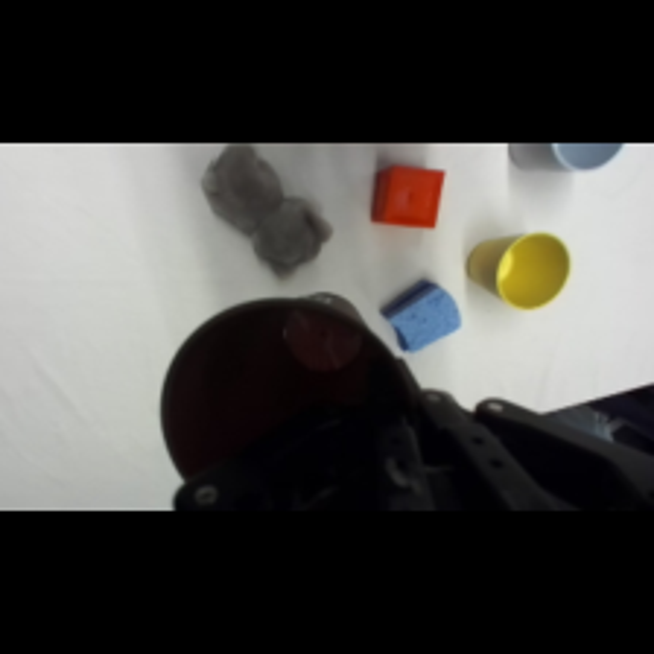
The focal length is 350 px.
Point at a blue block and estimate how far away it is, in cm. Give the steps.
Pixel: (424, 313)
Edge pixels: (395, 329), (452, 298)
Apparent size = √((452 − 395)² + (329 − 298)²) = 65 px
Real size ≈ 7.2 cm
Depth = focal length × real size ÷ apparent size = 350 × 7.2 ÷ 65 = 38.8 cm
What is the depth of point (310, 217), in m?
0.348
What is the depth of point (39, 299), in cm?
39.1
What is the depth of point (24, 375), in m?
0.412
